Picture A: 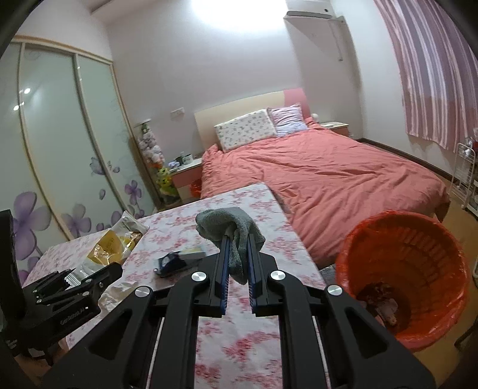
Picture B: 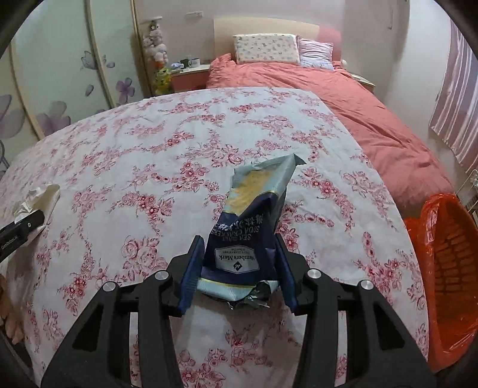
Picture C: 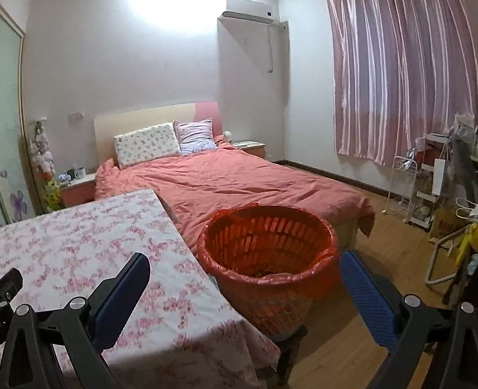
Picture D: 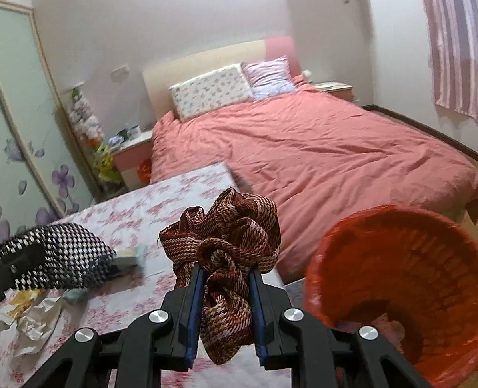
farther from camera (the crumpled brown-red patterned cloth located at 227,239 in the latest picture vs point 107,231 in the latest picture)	point 107,231 in the latest picture
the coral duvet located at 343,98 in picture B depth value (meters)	0.99
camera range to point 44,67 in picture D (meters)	1.56
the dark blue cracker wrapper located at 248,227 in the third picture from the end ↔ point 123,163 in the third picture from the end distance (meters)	0.18
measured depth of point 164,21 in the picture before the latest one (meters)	2.03
